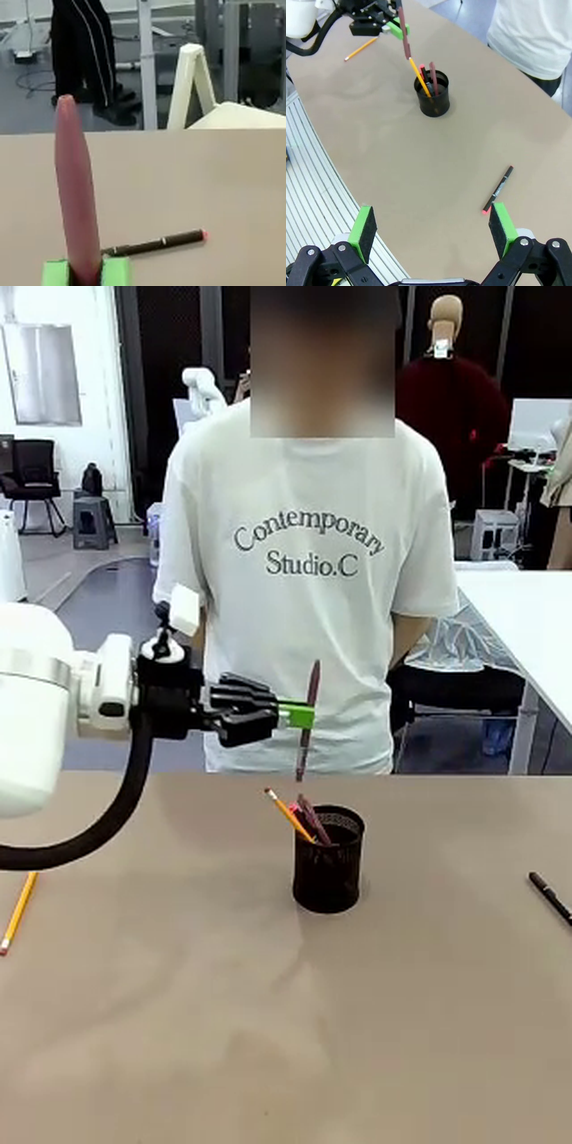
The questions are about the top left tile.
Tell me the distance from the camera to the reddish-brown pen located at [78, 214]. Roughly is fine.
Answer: Approx. 13 cm.
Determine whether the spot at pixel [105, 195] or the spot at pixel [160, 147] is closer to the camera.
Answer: The spot at pixel [105, 195].
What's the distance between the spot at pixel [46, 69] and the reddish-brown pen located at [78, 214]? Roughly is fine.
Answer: Approx. 336 cm.
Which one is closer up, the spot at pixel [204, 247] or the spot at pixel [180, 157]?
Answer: The spot at pixel [204, 247].
